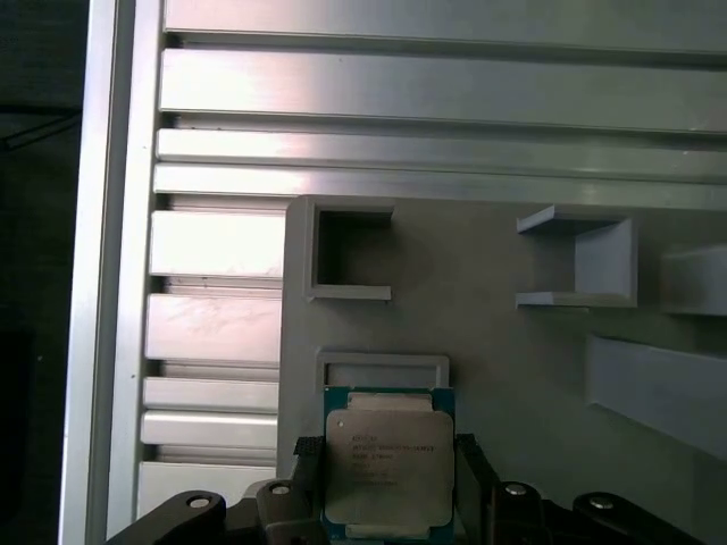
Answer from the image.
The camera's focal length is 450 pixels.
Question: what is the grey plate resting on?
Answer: the grey plate is resting on a slatted metal surface.

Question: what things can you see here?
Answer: there's a cpu, black gripper fingers, a grey plate with raised holders and a slatted metal table.

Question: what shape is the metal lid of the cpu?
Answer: it's roughly square with rounded corners.

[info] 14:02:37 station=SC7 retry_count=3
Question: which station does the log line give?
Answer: the log line gives station SC7.

Question: What depth would a depth sensor at the camera report for the slatted metal table near column 454, row 102? Give it in cm. Round it.
Answer: 22

